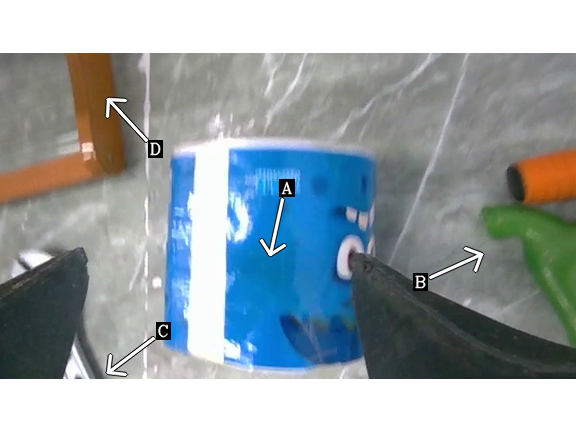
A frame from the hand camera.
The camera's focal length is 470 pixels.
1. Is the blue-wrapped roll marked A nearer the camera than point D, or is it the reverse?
the blue-wrapped roll marked A
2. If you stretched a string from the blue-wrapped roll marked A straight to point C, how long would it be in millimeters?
206mm
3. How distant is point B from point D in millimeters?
269mm
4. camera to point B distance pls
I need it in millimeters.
293mm
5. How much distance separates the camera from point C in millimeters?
338mm
